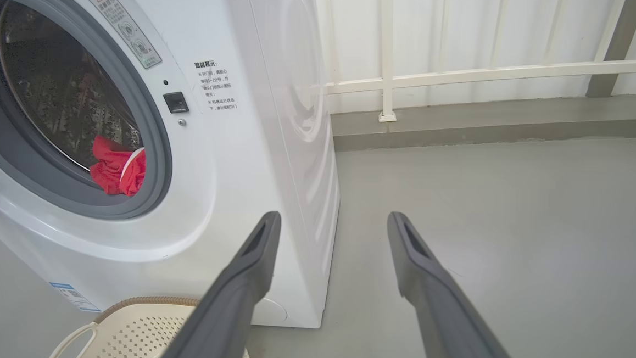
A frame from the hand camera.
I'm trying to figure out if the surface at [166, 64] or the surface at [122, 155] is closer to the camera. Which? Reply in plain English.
Looks like the surface at [166, 64].
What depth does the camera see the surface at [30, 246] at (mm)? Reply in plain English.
It's about 494mm away.
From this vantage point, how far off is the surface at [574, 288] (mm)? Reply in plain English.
508mm.
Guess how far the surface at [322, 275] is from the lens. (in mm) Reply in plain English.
The camera is 545mm from the surface at [322, 275].
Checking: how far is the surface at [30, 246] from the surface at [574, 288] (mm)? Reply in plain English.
Estimated: 1086mm.
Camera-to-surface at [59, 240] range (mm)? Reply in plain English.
Approximately 470mm.
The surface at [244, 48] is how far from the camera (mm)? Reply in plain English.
It's 259mm away.
